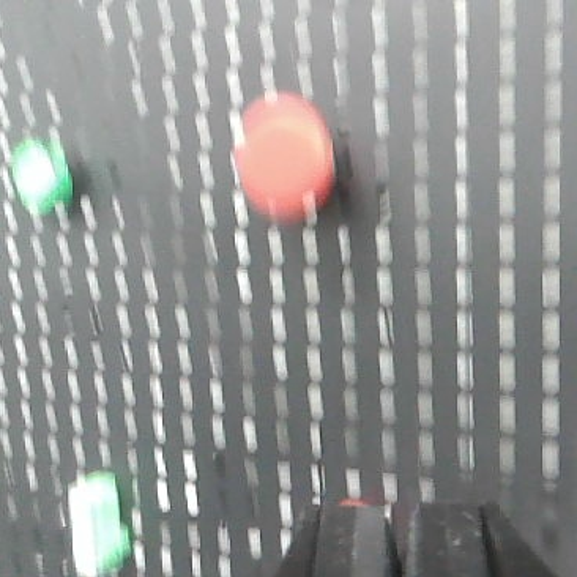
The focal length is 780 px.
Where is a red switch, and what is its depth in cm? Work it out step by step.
Position in the image: (284, 158)
Edges: (285, 93), (285, 221)
Size in pixels = 221 − 93 = 128 px
True size ≈ 4.9 cm
Distance from the camera = focal length × true size ÷ size in pixels = 780 × 4.9 ÷ 128 = 29.9 cm
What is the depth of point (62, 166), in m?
0.34
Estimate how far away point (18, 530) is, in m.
0.40
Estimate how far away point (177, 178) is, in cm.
33.1
